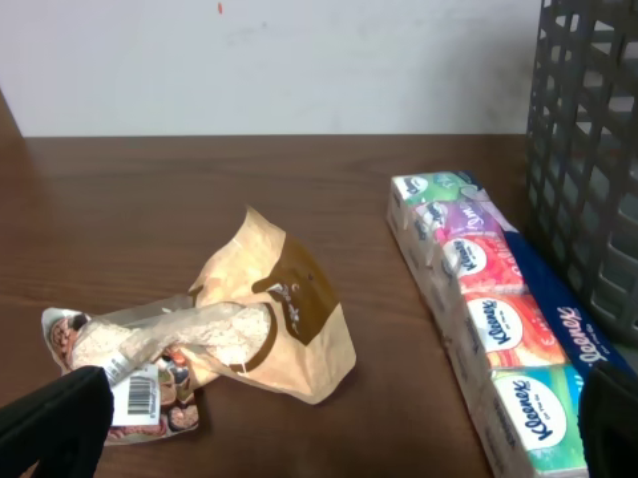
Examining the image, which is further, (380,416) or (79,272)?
(79,272)

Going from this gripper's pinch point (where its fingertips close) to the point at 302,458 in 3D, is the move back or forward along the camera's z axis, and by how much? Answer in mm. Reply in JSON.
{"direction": "forward", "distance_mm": 149}

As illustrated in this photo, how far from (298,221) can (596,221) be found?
0.26 meters

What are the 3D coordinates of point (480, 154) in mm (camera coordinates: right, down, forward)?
(201, -105, 540)

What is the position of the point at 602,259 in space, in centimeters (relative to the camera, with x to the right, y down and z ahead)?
(16.4, 1.2, 25.0)

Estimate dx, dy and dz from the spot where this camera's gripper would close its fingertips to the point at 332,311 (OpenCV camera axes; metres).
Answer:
(0.011, 0.012, 0.181)

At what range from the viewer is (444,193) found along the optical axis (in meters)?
0.35

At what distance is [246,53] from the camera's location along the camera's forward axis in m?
0.56

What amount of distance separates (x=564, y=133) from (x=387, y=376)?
203mm

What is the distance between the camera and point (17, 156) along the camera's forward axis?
612 millimetres

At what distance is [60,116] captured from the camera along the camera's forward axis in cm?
63.6

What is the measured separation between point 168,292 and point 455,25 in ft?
1.45

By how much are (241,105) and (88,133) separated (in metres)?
0.25

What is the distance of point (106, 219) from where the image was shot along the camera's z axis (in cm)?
46.2

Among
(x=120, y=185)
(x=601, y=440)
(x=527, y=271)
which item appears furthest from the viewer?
(x=120, y=185)

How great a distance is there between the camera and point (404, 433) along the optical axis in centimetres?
25.3

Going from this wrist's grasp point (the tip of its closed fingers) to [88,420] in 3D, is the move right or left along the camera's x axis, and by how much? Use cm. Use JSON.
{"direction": "left", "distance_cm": 4.4}

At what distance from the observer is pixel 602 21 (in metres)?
0.23

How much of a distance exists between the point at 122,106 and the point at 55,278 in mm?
326

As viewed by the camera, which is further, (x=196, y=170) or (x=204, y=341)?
(x=196, y=170)

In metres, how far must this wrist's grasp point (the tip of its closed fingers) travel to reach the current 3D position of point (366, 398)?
0.19

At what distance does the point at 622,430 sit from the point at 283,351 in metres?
0.21

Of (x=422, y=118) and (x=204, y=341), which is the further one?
(x=422, y=118)

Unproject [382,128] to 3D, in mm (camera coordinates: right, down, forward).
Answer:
(87, -154, 600)

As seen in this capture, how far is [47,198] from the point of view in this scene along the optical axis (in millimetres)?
507

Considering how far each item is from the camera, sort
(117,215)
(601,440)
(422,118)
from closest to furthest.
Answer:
(601,440) → (117,215) → (422,118)

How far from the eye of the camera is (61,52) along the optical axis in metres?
0.58
